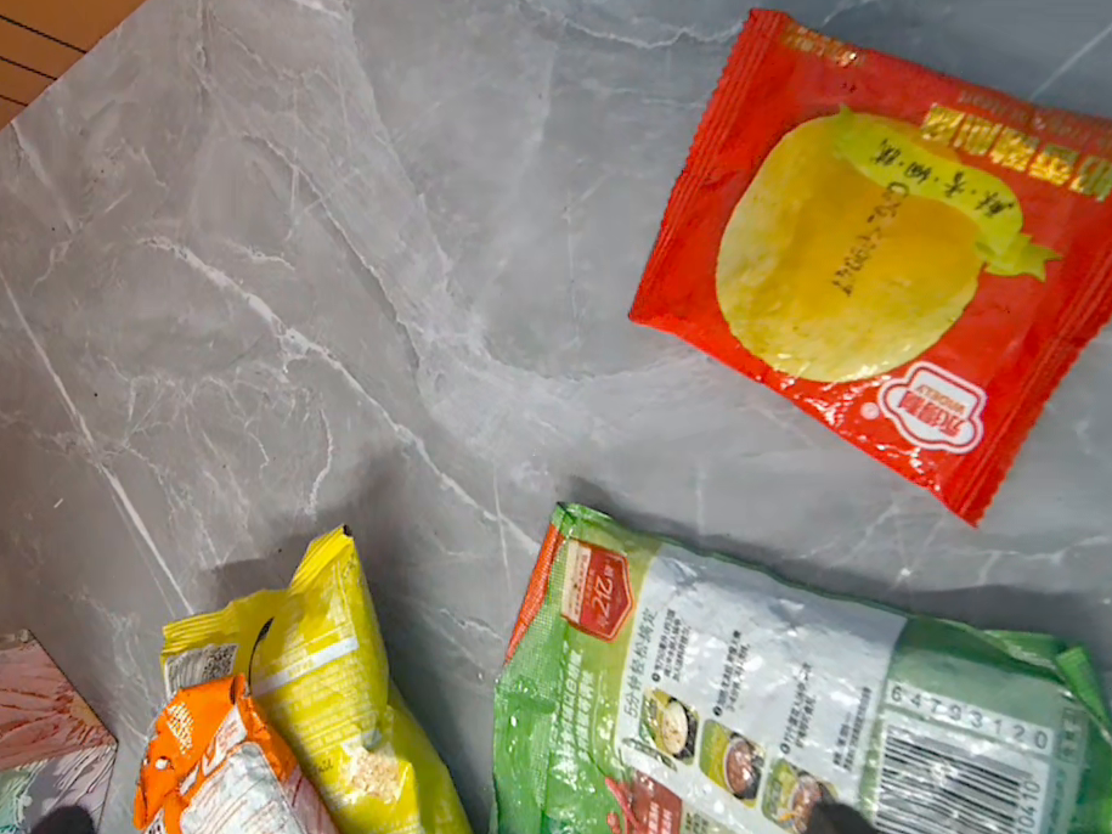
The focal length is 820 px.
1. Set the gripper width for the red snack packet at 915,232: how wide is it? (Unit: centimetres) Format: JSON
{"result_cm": 10.5}
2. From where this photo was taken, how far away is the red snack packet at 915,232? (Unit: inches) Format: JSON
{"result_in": 7.5}
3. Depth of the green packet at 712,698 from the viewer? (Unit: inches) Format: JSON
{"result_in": 8.3}
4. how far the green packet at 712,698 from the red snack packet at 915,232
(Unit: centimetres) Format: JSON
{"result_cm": 11.8}
